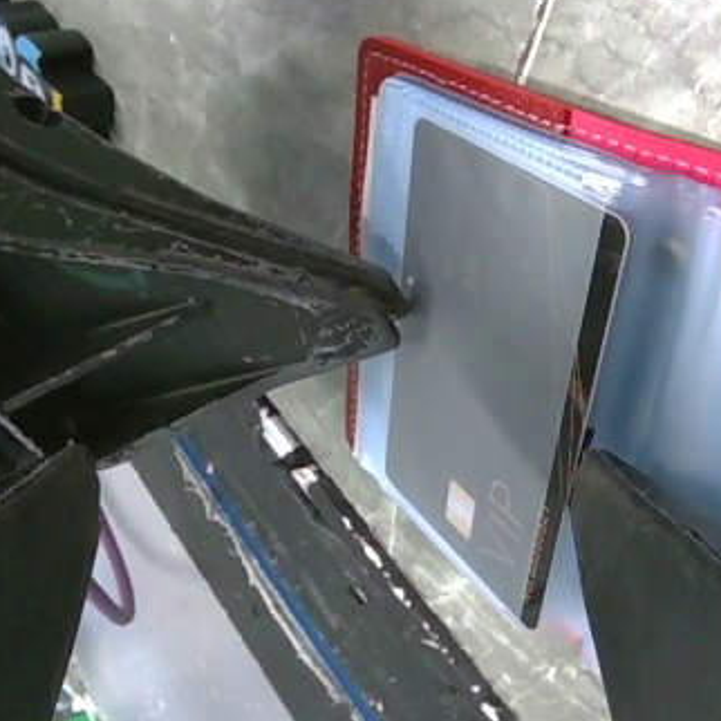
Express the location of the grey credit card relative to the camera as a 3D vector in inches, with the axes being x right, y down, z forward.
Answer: [1.0, -0.7, 6.0]
